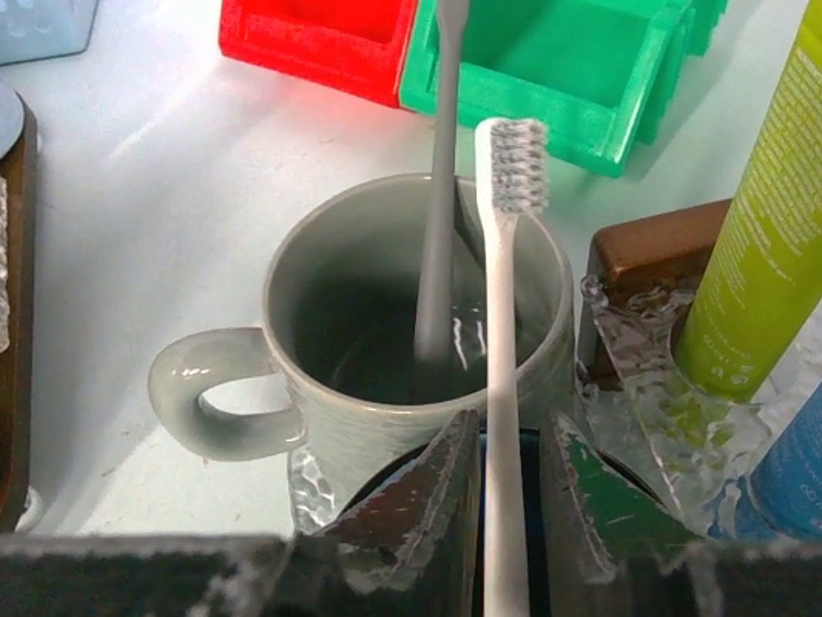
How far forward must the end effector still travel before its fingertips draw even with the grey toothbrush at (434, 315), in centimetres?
roughly 7.2 centimetres
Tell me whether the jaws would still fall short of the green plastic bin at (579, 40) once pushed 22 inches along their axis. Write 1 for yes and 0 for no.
0
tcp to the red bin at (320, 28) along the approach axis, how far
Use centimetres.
roughly 26.5 centimetres
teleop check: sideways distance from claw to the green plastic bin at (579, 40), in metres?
0.042 metres to the right
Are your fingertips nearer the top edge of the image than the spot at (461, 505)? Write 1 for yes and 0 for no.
1
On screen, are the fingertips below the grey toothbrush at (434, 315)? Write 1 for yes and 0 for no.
1
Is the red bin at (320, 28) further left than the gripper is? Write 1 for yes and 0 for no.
1
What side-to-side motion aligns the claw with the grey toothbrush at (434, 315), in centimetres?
2.6 centimetres to the left
